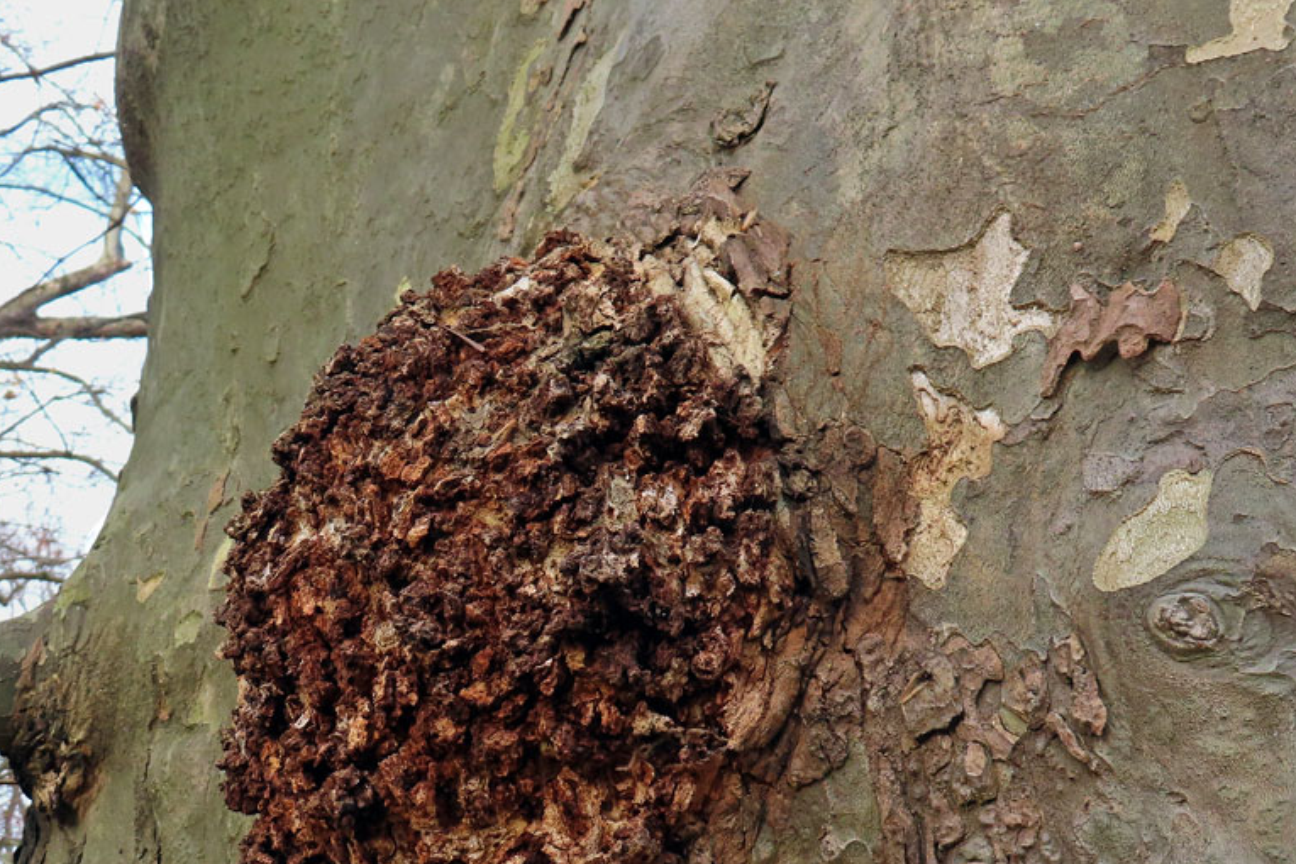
Could you estimate how far the spot at pixel x=1185, y=803 is from the camera (centimetres)? -> 83.8
Could you estimate how far the cream-colored bark patch at x=942, y=475 is from the camera (centimetres)? -> 92.7
Could you estimate how far the spot at pixel x=566, y=805 is from the camera (centimetres)? -> 94.7
Could you estimate how far the spot at pixel x=365, y=714 is from the camera (centimetres)? -> 96.9
Could you estimate how far the spot at pixel x=637, y=500 is from the camera (centimetres)? -> 94.3
What is the direct line distance between the spot at pixel x=566, y=805 and the cream-colored bark patch at x=942, y=475 (centimetres)? -> 23.1
